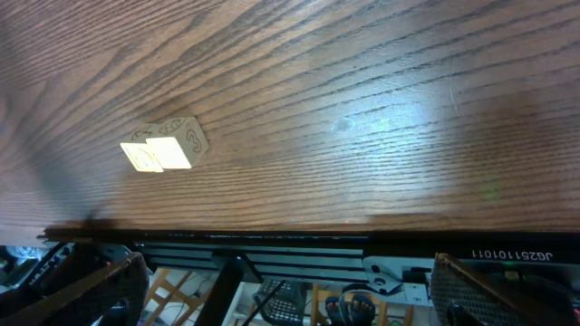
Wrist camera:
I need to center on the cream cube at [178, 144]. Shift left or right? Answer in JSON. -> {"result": "left"}
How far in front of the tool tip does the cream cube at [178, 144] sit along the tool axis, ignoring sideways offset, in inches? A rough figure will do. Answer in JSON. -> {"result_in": 5}
